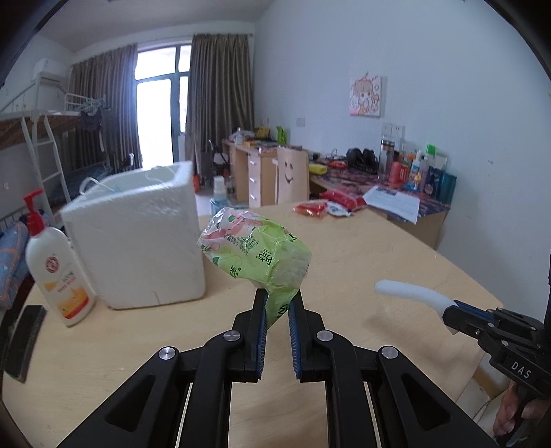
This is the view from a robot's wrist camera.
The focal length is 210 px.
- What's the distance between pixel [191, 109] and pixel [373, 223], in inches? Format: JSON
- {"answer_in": 135.6}
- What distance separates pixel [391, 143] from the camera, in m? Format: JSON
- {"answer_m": 0.893}
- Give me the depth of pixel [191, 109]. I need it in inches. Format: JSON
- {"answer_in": 108.1}
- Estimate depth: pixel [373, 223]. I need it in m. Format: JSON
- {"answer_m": 0.519}
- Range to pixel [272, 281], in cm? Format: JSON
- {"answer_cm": 10.5}
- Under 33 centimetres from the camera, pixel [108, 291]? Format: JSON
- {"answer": true}
